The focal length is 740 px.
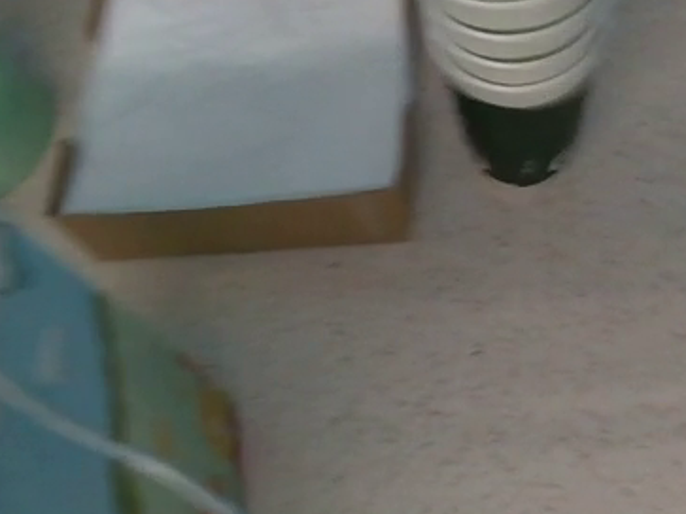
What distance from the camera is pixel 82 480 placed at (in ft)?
0.785

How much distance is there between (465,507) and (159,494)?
6.17 inches

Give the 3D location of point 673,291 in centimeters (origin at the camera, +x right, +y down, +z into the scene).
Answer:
(18.2, 1.9, 39.4)

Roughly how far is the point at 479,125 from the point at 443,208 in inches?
2.85

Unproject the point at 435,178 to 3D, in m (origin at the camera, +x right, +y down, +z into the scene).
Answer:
(0.058, -0.049, 0.464)

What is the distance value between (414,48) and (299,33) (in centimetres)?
8.1

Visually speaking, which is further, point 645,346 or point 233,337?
point 233,337

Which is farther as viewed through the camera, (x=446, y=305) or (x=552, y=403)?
(x=446, y=305)

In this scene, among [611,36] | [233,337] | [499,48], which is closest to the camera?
[499,48]

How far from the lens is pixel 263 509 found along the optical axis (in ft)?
1.280

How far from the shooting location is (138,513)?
271 mm

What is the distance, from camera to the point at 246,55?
486 mm

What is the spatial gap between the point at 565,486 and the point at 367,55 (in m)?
0.281

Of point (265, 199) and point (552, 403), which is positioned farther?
point (265, 199)

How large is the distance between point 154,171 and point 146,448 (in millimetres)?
206

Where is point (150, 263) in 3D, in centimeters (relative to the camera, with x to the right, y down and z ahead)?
(-12.2, 0.5, 48.2)

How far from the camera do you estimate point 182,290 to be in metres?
0.467

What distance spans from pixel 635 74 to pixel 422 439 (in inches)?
10.63

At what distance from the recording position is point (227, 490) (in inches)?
14.63

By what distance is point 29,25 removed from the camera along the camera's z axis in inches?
24.36

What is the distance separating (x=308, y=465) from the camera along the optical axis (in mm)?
396

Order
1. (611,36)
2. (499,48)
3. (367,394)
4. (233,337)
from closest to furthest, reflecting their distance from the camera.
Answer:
(499,48) → (367,394) → (233,337) → (611,36)

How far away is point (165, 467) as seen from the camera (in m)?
0.292
